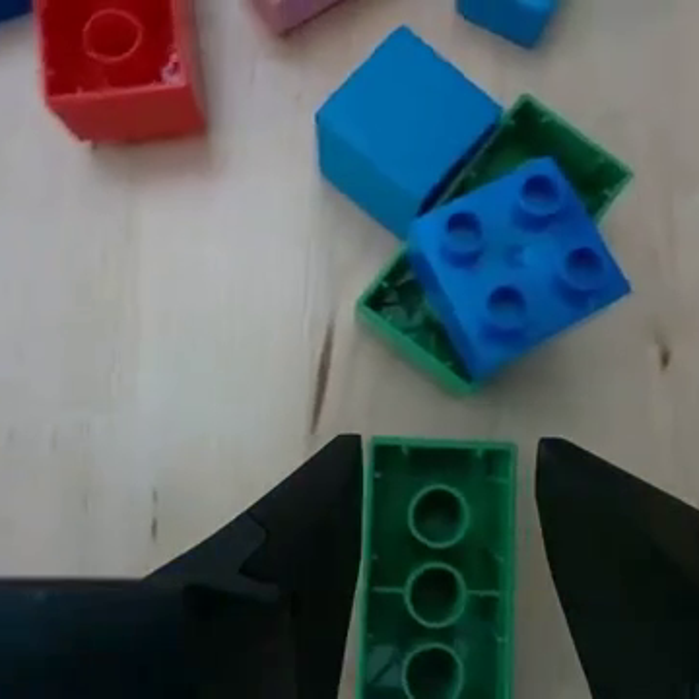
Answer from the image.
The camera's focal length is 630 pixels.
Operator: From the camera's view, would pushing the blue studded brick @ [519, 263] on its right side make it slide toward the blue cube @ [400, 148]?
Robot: Yes
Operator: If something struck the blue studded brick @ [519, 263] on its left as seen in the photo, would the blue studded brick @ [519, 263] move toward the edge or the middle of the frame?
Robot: The edge
